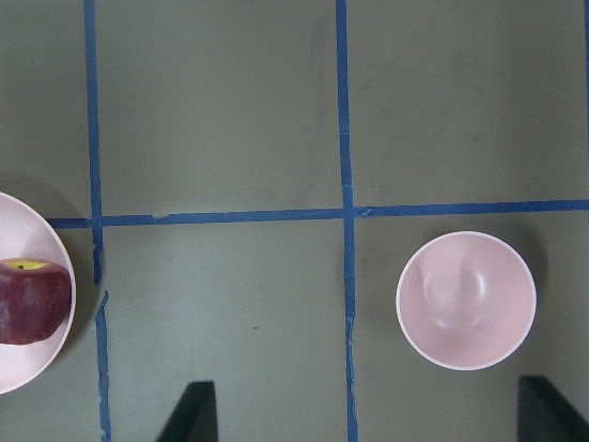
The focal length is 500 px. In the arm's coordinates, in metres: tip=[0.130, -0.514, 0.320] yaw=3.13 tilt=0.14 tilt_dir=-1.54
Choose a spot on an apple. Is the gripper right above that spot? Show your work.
Apple: at (27, 292)
Going straight down, the gripper lands at: (345, 282)
Offset right in the picture ≈ -0.263 m
Offset up in the picture ≈ 0.004 m
Picture right, in the arm's axes = (cos(yaw), sin(yaw)) = (cos(3.13), sin(3.13)) = (-1.000, 0.012)
Picture up, in the arm's axes = (-sin(yaw), cos(yaw)) = (-0.012, -1.000)
Move = offset right × picture right + offset up × picture up = -0.263 × (-1.000, 0.012) + 0.004 × (-0.012, -1.000) = (0.263, -0.007) m
Target = tip + move = (0.130, -0.514) + (0.263, -0.007) = (0.393, -0.521) m
Length of the move = √(0.263² + (-0.007)²) = 0.263 m
Lined up (within 0.02 m)? 0.263 ≥ 0.02, so no
